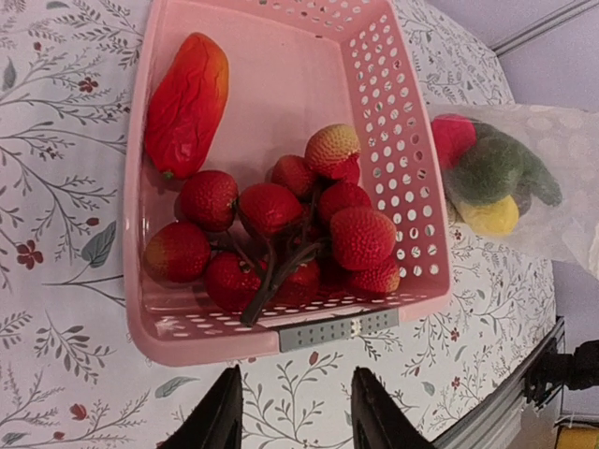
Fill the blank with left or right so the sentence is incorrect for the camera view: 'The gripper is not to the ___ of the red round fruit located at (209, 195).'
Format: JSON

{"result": "right"}

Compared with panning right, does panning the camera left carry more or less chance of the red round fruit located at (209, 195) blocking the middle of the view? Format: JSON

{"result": "more"}

